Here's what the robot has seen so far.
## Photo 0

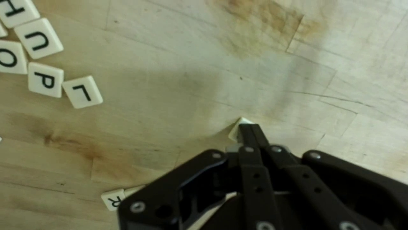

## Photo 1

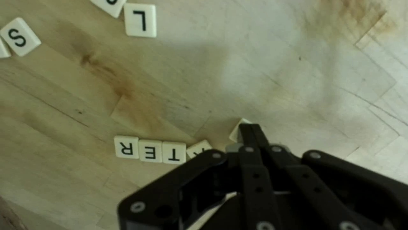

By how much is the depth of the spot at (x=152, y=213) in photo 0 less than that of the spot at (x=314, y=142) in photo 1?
3.7 inches
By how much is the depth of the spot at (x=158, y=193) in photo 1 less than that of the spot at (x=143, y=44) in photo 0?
2.0 inches
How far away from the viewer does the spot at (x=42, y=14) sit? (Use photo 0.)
5.1 inches
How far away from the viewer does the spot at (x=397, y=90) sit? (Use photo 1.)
6.1 inches
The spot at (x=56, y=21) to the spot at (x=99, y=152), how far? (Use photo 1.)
4.0 inches
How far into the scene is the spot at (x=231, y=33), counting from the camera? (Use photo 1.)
5.8 inches
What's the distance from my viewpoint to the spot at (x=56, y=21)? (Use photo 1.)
5.9 inches
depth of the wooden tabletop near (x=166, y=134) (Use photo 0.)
6.8 inches
